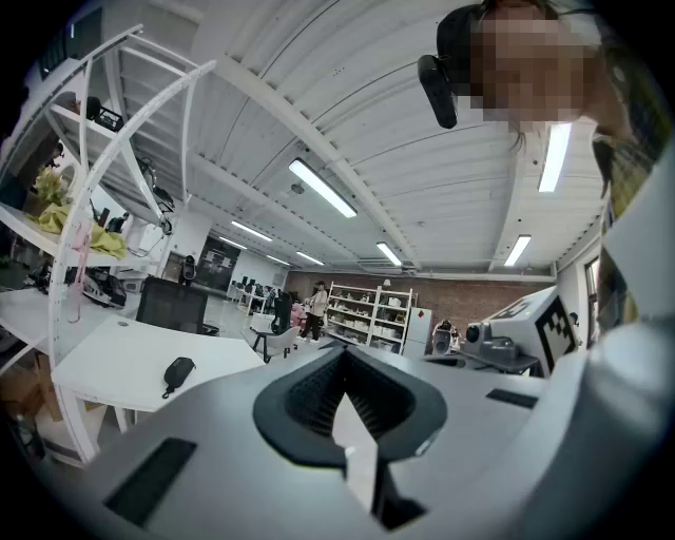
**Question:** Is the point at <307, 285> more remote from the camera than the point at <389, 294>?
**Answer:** yes

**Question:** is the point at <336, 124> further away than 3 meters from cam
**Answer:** no

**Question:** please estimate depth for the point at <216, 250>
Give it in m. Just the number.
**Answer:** 4.84

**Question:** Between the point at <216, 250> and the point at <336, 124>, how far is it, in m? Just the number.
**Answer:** 5.60

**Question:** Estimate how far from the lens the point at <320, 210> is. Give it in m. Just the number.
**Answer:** 3.12

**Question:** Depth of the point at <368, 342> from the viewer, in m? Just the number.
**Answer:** 4.21

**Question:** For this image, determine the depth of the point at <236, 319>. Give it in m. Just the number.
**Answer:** 3.83

